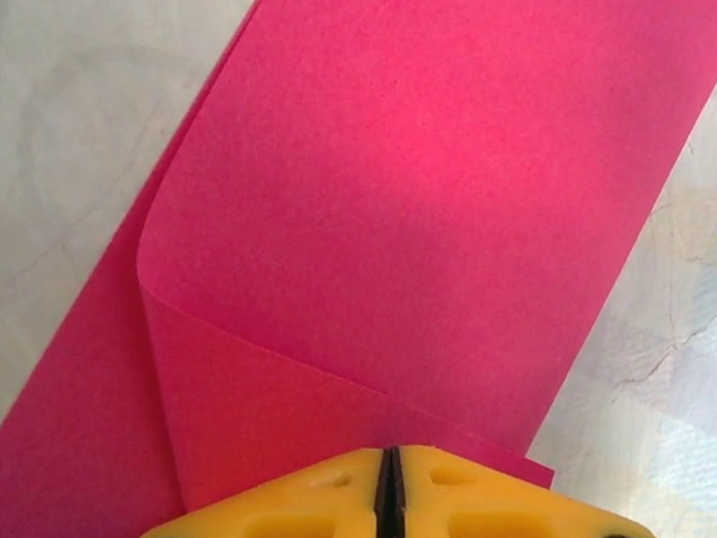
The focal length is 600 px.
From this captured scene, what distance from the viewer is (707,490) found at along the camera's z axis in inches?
9.57

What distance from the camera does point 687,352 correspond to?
0.579ft

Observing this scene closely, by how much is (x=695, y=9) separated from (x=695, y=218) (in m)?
0.06

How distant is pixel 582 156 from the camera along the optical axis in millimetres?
106

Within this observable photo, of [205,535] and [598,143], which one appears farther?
[598,143]

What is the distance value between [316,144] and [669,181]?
0.10m

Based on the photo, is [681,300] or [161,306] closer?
[161,306]

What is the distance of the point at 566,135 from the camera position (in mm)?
101

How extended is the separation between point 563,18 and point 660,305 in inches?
3.56

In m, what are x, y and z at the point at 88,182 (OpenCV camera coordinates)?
(-0.024, -0.008, 0.055)

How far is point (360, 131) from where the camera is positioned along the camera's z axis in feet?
0.24

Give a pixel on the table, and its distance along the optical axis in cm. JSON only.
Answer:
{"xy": [28, 112], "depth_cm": 5.0}

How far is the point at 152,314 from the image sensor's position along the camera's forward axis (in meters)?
0.06

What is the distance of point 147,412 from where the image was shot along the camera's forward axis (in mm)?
65

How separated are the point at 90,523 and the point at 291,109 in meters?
0.05

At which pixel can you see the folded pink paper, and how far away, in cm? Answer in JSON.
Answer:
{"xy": [437, 158], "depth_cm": 8.2}

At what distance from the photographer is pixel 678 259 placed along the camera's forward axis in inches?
5.96

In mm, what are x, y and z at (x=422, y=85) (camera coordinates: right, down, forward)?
(8, -24, 77)

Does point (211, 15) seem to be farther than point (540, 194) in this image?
No
